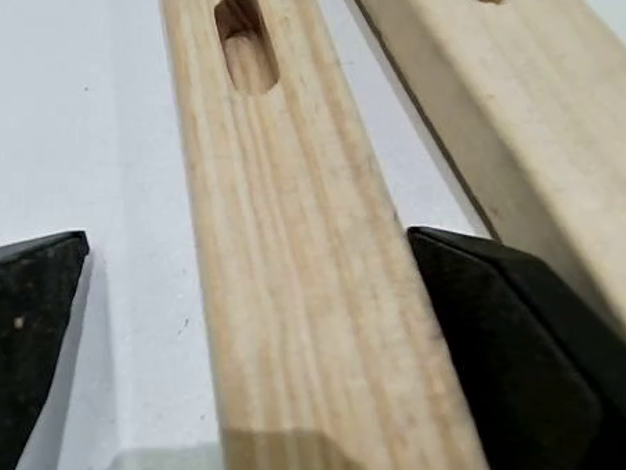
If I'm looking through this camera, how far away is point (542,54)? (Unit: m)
approx. 0.09 metres
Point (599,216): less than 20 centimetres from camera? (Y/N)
Y
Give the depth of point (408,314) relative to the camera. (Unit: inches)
approx. 3 inches
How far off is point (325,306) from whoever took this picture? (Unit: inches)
approx. 3 inches
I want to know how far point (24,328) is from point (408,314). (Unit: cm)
approx. 7 centimetres
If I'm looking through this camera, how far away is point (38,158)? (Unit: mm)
approx. 108 millimetres
